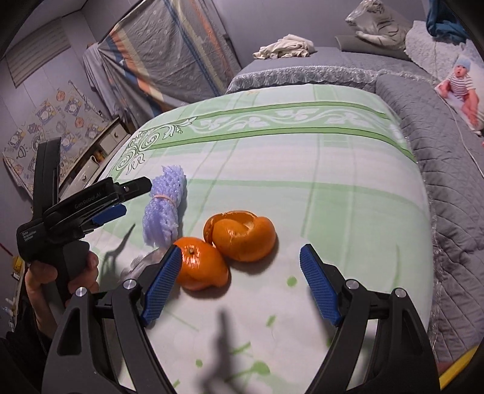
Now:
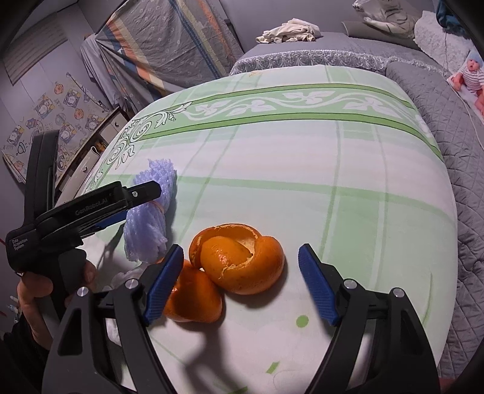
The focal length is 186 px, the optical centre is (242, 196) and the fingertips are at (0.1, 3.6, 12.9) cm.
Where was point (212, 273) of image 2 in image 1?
[222, 243]
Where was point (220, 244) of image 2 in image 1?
[228, 223]
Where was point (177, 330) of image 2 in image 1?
[189, 300]
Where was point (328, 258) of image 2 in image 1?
[308, 234]
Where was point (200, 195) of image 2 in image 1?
[208, 193]
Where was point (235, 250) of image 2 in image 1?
[239, 227]
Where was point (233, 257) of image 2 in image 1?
[238, 230]
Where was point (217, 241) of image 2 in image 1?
[225, 222]
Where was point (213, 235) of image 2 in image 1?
[221, 218]
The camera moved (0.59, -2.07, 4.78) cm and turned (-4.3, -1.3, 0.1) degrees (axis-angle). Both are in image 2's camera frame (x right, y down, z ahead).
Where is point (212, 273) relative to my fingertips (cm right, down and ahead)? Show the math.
Same point in image 1: (222, 243)
Lens distortion: small
Corrected for the turn = (222, 243) rotated by (4.3, 1.3, -0.1) degrees = (227, 228)
Parallax in y = 228 - 273 = -45 px
Pixels from centre = 228 - 196 = 32 px
Depth = (focal length * move down - pixels from centre * move ahead) / parallax = (186 * (-2.07) - 32 * 4.78) / (-45) = (-385.02 - 152.96) / (-45) = -537.98 / (-45) = 12.0 cm
Right of the camera ~ -2.0 cm
Down from the camera ~ 5.3 cm
From the fingertips = (right, down, depth) - fingertips = (-2.0, 5.3, 12.0) - (0.1, 3.6, 12.9) = (-2.1, 1.7, -0.9) cm
Between the fingers? maybe
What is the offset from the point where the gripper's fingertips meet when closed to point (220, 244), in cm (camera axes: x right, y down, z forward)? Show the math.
Same point in image 1: (228, 223)
Lens distortion: small
Corrected for the turn = (228, 223) rotated by (4.3, 1.3, -0.1) degrees = (232, 209)
Parallax in y = 209 - 244 = -35 px
Pixels from centre = 209 - 196 = 13 px
Depth = (focal length * move down - pixels from centre * move ahead) / parallax = (186 * (-2.07) - 13 * 4.78) / (-35) = (-385.02 - 62.14) / (-35) = -447.16 / (-35) = 12.8 cm
Right of the camera = (x - centre x) * depth / focal length = (220 - 242) * 12.8 / 186 = -1.5 cm
Down from the camera = (y - centre y) * depth / focal length = (244 - 196) * 12.8 / 186 = 3.3 cm
From the fingertips = (right, down, depth) - fingertips = (-1.5, 3.3, 12.8) - (0.1, 3.6, 12.9) = (-1.6, -0.3, -0.1) cm
Between the fingers? yes
